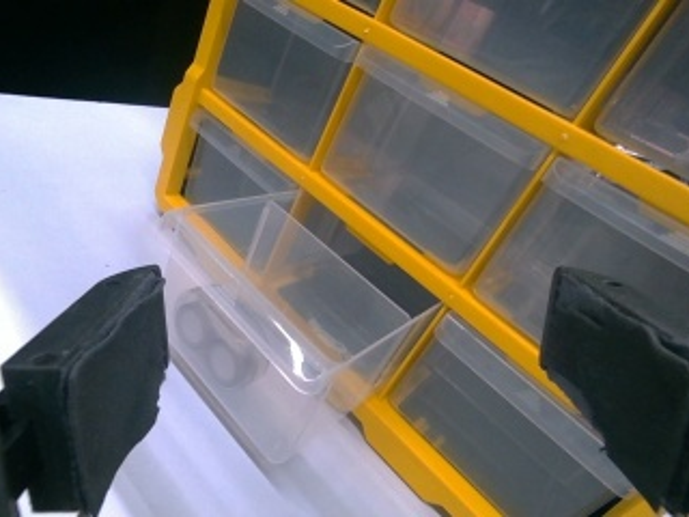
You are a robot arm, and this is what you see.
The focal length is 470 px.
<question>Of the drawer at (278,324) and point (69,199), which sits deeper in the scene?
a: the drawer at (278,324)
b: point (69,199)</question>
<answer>b</answer>
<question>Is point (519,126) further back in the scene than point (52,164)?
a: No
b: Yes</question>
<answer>a</answer>
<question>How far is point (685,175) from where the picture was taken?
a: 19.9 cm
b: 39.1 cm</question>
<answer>a</answer>
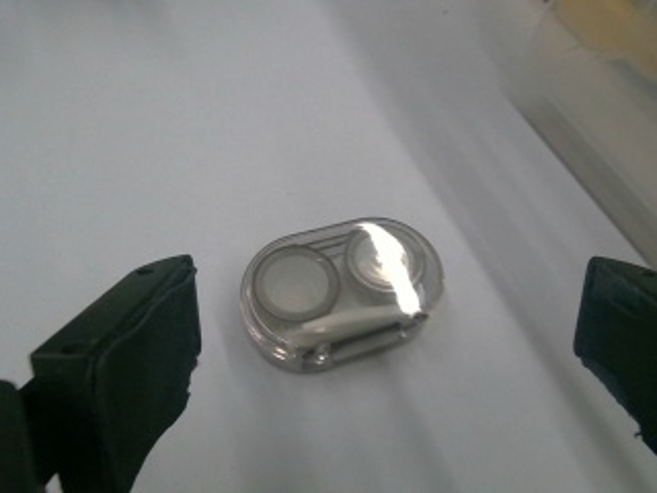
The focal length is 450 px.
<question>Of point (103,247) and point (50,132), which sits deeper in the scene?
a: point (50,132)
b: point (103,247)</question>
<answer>a</answer>
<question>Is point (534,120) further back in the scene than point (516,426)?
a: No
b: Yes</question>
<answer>b</answer>
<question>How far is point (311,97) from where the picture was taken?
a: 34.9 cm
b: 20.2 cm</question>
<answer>b</answer>
